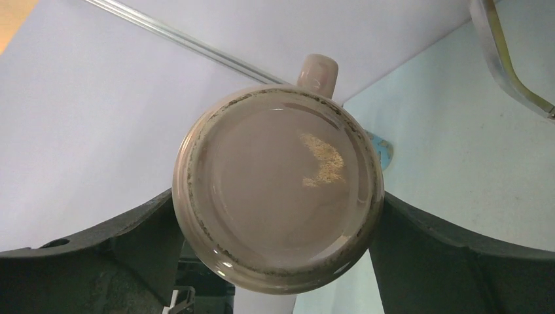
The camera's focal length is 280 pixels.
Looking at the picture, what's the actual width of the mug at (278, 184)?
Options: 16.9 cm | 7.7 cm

7.7 cm

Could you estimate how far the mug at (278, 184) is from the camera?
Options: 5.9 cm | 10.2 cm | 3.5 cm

10.2 cm

